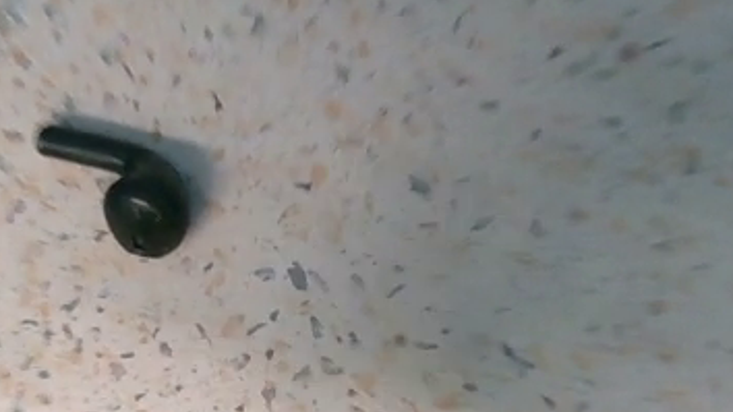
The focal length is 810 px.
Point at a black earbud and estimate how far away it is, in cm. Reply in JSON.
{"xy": [148, 201], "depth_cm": 13.6}
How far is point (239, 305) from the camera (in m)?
0.15
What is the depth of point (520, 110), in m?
0.14
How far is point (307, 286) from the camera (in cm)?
14.4
